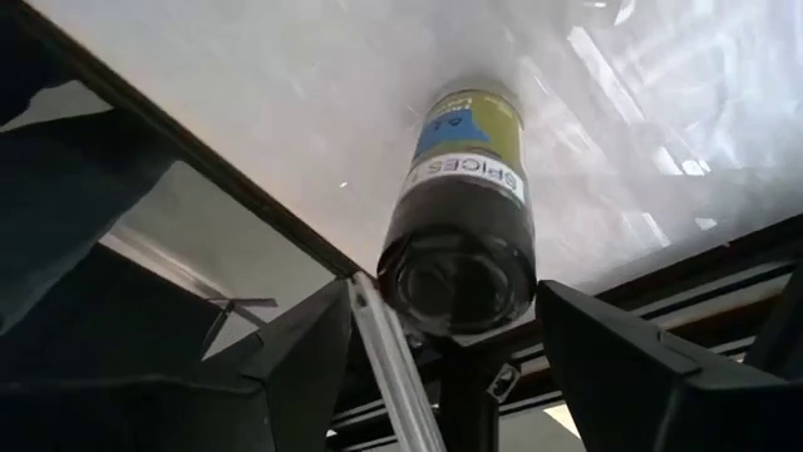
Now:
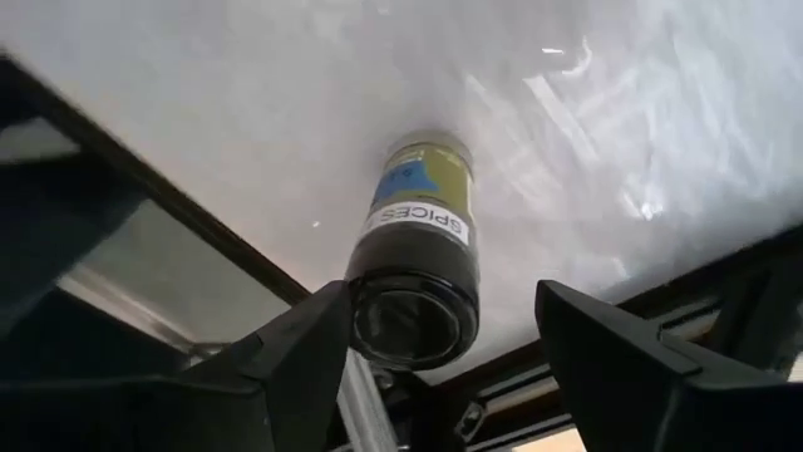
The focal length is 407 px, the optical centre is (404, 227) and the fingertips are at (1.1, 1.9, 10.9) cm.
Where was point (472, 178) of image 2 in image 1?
[522, 128]
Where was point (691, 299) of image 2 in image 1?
[758, 261]
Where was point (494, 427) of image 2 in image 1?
[530, 386]
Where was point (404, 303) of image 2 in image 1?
[452, 265]
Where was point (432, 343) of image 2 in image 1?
[477, 307]
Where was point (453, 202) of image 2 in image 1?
[505, 154]
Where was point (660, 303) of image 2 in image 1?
[720, 265]
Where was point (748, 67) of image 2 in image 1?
out of view
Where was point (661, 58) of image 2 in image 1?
out of view
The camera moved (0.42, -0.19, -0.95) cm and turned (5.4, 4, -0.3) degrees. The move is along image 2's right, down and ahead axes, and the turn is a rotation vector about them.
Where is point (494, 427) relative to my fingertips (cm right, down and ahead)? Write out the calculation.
In image 1: (530, 386)
Lens distortion: small
Without the rotation = (530, 386) rotated by (-5.4, -4, 0.3) degrees = (503, 429)
Shift in x = 503 - 494 = 9 px, too small to triangulate
Estimated depth ≈ 30.7 cm
Right of the camera ≈ 6.9 cm
Down from the camera ≈ 15.2 cm
Offset = (right, down, depth) - fingertips = (6.9, 15.2, 30.7) - (1.1, 1.9, 10.9) = (5.8, 13.3, 19.8) cm
Between the fingers? no
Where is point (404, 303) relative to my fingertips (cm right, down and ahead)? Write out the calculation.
In image 1: (452, 265)
Lens distortion: small, but there's too little parallax to triangulate reliably
Estimated depth ≈ 12.1 cm
Right of the camera = (x - centre x) · depth / focal length = (404 - 404) · 12.1 / 407 = 0.0 cm
Down from the camera = (y - centre y) · depth / focal length = (303 - 227) · 12.1 / 407 = 2.3 cm
Offset = (right, down, depth) - fingertips = (0.0, 2.3, 12.1) - (1.1, 1.9, 10.9) = (-1.1, 0.4, 1.2) cm
Between the fingers? maybe
